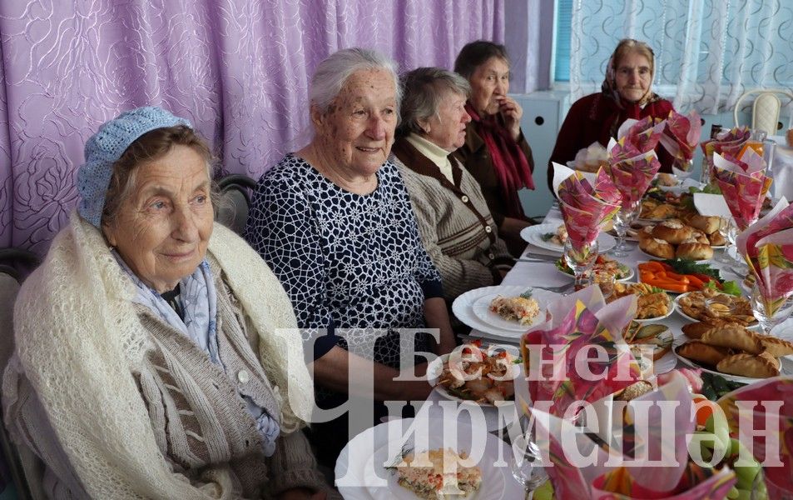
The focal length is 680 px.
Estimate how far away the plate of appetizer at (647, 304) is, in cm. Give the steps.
Opposite edges: (613, 289), (673, 310)
True size ≈ 14.4 cm
Apparent size = √((673 − 613)² + (310 − 289)²) = 64 px
Depth = focal length × true size ÷ apparent size = 680 × 14.4 ÷ 64 = 153.0 cm
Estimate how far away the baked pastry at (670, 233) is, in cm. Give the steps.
Opposite edges: (655, 225), (691, 238)
True size ≈ 11.2 cm
Apparent size = √((691 − 655)² + (238 − 225)²) = 38 px
Depth = focal length × true size ÷ apparent size = 680 × 11.2 ÷ 38 = 200.4 cm
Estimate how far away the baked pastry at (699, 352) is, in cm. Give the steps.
Opposite edges: (676, 347), (722, 360)
True size ≈ 8.6 cm
Apparent size = √((722 − 676)² + (360 − 347)²) = 48 px
Depth = focal length × true size ÷ apparent size = 680 × 8.6 ÷ 48 = 121.8 cm
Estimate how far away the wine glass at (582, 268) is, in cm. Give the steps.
Opposite edges: (596, 240), (574, 291)
True size ≈ 13.3 cm
Apparent size = √((596 − 574)² + (291 − 240)²) = 56 px
Depth = focal length × true size ÷ apparent size = 680 × 13.3 ÷ 56 = 161.5 cm
